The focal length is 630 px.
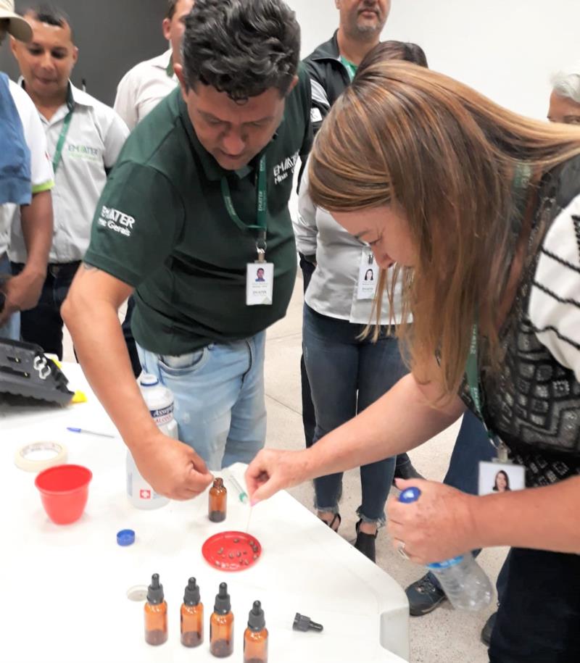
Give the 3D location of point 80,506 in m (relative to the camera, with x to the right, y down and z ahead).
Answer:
(-0.37, 0.31, 1.11)

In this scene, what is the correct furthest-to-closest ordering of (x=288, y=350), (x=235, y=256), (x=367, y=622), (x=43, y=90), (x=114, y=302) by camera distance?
1. (x=288, y=350)
2. (x=43, y=90)
3. (x=235, y=256)
4. (x=114, y=302)
5. (x=367, y=622)

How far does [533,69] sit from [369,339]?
231 centimetres

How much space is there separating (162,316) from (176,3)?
1.50 m

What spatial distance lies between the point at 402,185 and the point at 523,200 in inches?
5.6

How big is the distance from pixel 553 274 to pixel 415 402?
1.51 feet

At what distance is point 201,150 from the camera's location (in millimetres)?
1196

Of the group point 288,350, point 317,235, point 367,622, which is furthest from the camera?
point 288,350

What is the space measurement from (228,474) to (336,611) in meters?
0.39

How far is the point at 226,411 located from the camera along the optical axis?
1546mm

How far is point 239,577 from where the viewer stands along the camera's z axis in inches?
39.3

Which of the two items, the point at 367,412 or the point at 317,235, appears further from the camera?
the point at 317,235

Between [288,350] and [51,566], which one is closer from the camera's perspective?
[51,566]

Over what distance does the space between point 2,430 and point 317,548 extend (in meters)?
0.78

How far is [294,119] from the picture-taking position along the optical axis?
4.86ft

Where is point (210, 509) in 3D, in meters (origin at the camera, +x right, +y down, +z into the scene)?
(-0.14, 0.32, 1.13)

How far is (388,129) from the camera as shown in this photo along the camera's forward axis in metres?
0.73

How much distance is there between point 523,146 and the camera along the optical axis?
742mm

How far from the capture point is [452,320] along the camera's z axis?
80 cm

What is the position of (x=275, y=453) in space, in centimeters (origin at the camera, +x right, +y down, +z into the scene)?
(-3, 22, 113)

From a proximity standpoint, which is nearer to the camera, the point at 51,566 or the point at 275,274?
the point at 51,566

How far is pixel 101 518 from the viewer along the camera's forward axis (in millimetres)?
1127

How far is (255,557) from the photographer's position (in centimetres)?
104
